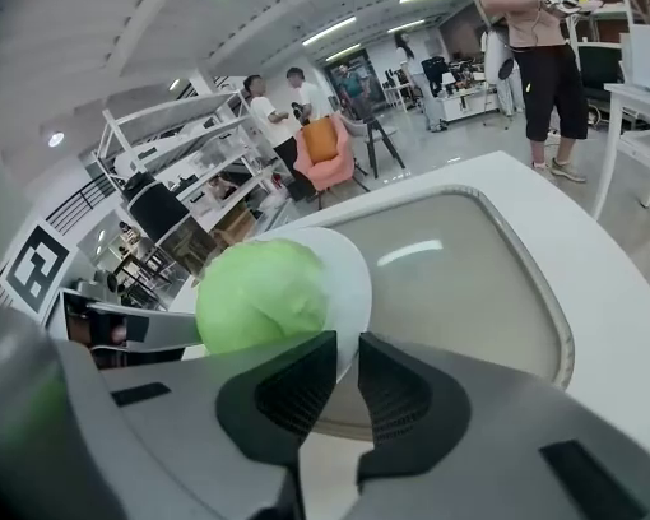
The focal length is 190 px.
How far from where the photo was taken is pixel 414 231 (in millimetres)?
204

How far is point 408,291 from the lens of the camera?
6.40 inches

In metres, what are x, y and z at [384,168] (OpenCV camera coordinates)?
(0.694, -1.084, 2.060)

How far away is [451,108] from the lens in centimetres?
194.6

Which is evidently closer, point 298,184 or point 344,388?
point 344,388

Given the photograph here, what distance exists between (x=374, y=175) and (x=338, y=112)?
32.82 inches

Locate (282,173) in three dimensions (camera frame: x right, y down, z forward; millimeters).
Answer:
(-770, -1474, 3143)

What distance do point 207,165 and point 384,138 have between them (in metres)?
2.002

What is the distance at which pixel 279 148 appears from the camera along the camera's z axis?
2.090m

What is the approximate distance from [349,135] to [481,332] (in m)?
2.154

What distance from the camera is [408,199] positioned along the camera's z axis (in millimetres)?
247

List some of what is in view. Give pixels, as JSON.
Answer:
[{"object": "cabbage", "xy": [264, 293]}, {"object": "dish", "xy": [352, 275]}]

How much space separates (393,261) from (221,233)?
6.936ft

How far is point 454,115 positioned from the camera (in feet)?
6.563

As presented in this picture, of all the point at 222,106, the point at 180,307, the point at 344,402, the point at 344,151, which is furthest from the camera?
the point at 222,106

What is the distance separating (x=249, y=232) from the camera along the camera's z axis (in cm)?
212.9

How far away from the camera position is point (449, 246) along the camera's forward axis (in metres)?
0.166

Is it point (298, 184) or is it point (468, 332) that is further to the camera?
point (298, 184)
